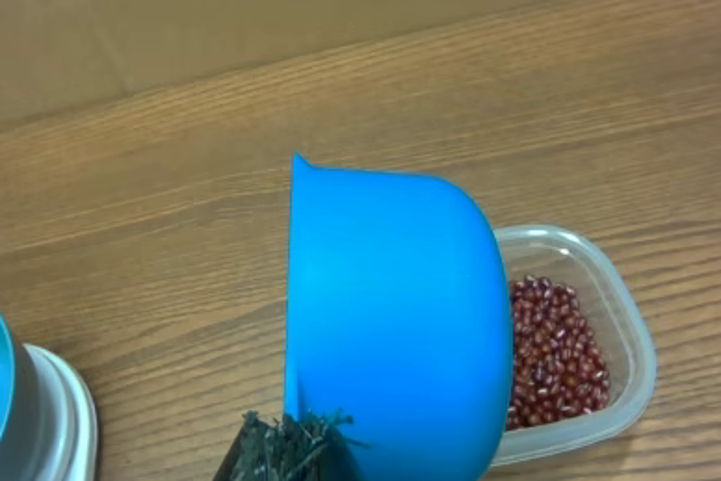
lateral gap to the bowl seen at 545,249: Right: 5 in
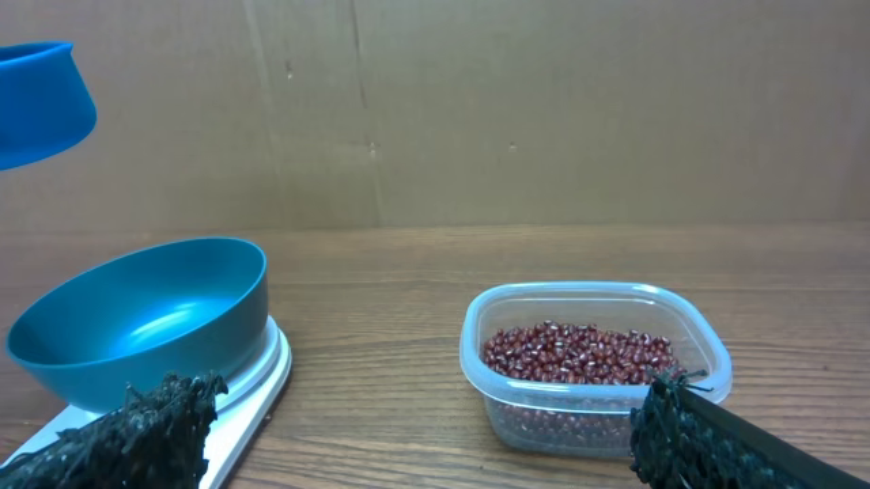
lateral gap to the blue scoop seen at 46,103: Left: 8 in
